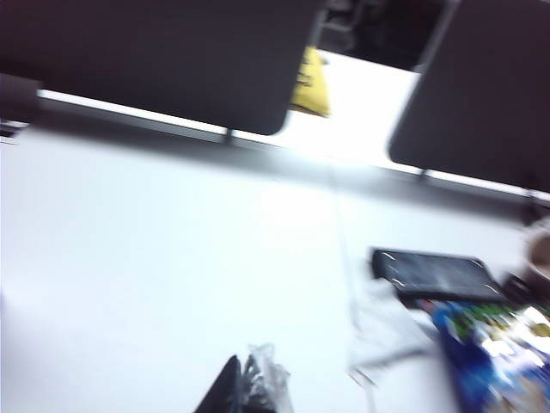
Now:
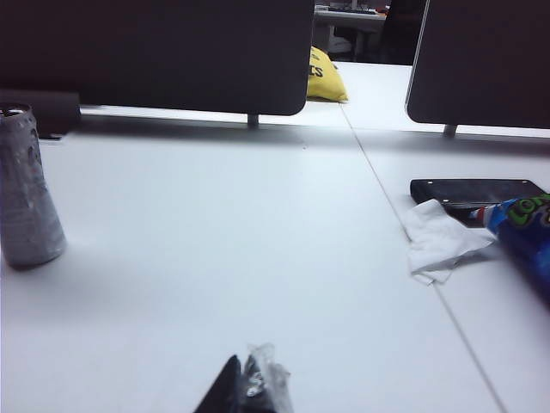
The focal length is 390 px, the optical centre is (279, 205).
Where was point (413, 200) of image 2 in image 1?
[371, 270]
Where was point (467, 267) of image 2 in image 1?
[403, 363]
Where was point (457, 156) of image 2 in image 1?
[423, 209]
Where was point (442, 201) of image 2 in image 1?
[393, 281]
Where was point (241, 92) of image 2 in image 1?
[221, 107]
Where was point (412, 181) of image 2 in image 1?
[373, 251]
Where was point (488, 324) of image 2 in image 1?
out of view
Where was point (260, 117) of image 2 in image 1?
[238, 132]
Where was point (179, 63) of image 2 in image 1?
[158, 68]
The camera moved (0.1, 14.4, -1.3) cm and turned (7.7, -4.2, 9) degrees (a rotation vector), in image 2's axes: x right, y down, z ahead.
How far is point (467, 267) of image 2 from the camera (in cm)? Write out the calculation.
Match in image 1: (403, 363)
Lens distortion: small
Corrected for the turn = (403, 363) rotated by (-7.7, 4.2, -9) degrees = (475, 407)
Disparity in y = 407 - 267 = 140 px
Pixels from centre = 407 - 205 = 202 px
Depth = (focal length × move down - pixels from centre × move ahead) / disparity = (390 × 14.4 - 202 × (-1.3)) / 140 = (5616 - (-262.6)) / 140 = 5878.6 / 140 = 42.0 cm
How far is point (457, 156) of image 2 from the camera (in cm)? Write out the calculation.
Match in image 1: (423, 209)
Lens distortion: small
Corrected for the turn = (423, 209) rotated by (-7.7, 4.2, -9) degrees = (460, 237)
Disparity in y = 237 - 156 = 81 px
Pixels from centre = 237 - 205 = 32 px
Depth = (focal length × move down - pixels from centre × move ahead) / disparity = (390 × 14.4 - 32 × (-1.3)) / 81 = (5616 - (-41.6)) / 81 = 5657.6 / 81 = 69.8 cm
